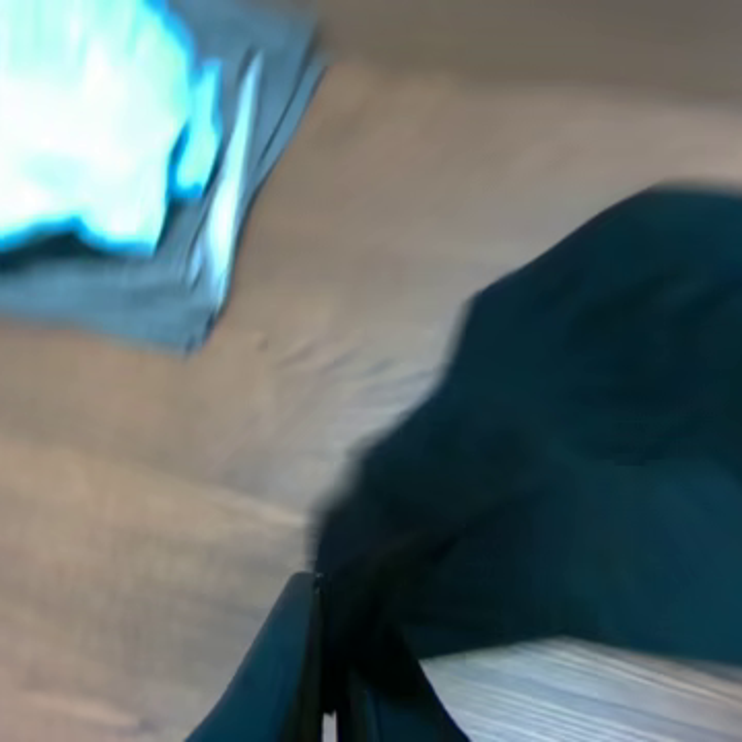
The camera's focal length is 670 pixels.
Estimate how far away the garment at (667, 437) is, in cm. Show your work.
Real span: about 33.1 cm
Edges: (653, 651), (685, 189)
Span in pixels = sqrt((685 - 653)^2 + (651 - 189)^2) = 463 px
Depth = focal length * real span / span in pixels = 670 * 33.1 / 463 = 47.9 cm
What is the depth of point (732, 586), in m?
0.419
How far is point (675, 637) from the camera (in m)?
0.421
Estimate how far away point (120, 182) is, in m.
0.442
